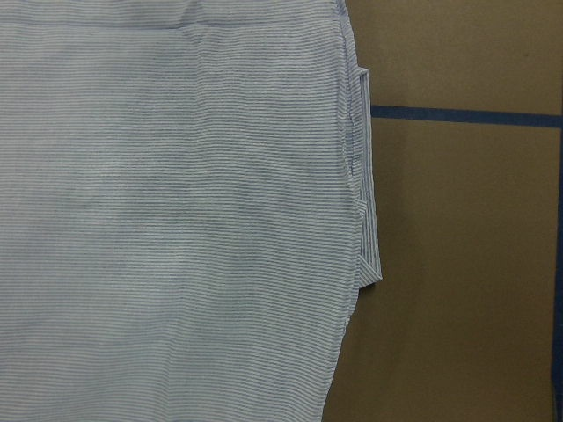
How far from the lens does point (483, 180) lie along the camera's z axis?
31.2cm

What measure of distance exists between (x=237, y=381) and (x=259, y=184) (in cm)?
14.7

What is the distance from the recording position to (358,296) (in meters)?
0.308

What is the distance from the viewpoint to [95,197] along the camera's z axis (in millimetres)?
320

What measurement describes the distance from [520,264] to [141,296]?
286 mm

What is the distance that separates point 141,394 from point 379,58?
317 millimetres

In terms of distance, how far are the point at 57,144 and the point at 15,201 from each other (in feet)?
0.181

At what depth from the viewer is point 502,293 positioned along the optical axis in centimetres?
30.4

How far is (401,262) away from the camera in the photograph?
1.016ft

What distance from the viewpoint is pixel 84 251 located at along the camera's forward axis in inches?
12.36

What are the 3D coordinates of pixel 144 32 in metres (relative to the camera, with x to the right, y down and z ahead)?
(-0.115, -0.148, 0.339)

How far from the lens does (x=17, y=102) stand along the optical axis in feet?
1.115

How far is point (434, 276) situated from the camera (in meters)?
0.307

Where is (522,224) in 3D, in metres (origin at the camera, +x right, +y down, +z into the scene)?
(0.181, 0.011, 0.307)

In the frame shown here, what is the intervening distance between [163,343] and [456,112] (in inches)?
11.19

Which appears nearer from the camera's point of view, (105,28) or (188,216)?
(188,216)

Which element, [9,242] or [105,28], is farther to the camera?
[105,28]

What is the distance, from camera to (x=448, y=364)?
301 mm

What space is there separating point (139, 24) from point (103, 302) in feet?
0.751

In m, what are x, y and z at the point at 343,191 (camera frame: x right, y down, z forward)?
(0.046, -0.014, 0.305)
